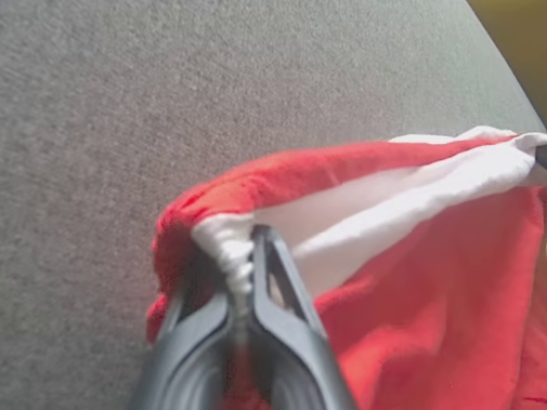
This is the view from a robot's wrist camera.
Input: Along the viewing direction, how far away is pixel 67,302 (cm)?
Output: 11.4 centimeters
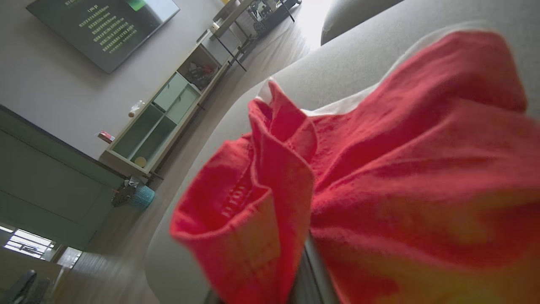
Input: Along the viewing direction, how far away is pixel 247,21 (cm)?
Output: 238.9 centimeters
